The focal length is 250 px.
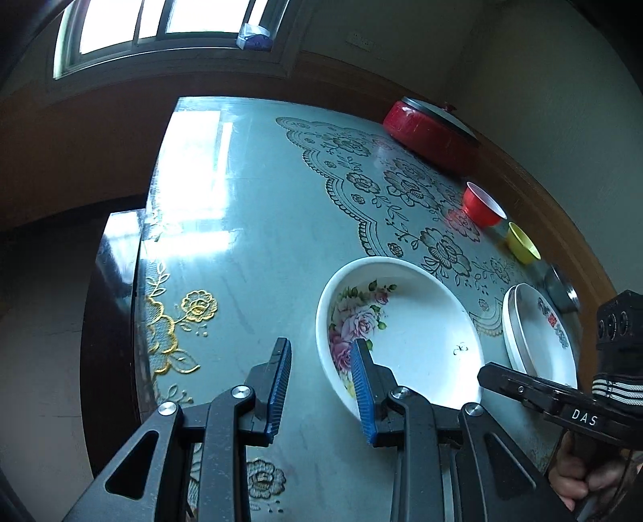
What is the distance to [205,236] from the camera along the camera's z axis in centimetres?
19.8

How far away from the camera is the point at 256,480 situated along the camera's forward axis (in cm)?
10.3

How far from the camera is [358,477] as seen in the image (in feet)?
0.393

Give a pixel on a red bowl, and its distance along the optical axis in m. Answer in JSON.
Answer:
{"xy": [482, 205], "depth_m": 0.401}

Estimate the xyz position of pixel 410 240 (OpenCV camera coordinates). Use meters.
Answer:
(0.115, -0.050, 0.297)

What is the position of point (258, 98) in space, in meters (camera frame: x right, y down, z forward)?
(-0.311, -0.913, 0.964)

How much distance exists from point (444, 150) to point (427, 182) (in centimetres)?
19.8

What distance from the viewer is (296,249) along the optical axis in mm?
223

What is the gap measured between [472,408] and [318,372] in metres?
0.111

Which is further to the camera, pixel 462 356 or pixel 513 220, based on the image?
pixel 513 220

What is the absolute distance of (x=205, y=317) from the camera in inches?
6.16

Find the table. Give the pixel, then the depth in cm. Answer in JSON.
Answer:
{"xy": [249, 249], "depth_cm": 20.5}

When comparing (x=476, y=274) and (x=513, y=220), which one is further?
(x=513, y=220)

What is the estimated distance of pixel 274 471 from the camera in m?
0.110

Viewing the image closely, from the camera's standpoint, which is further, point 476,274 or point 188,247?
point 476,274

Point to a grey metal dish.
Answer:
(563,287)

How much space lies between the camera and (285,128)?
420mm

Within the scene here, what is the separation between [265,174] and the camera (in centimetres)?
28.6

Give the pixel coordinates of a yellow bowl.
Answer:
[523, 243]

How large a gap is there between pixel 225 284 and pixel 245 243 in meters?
0.046

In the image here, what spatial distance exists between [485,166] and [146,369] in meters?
1.769

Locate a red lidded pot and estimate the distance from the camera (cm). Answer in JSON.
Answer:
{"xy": [430, 129], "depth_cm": 52.8}
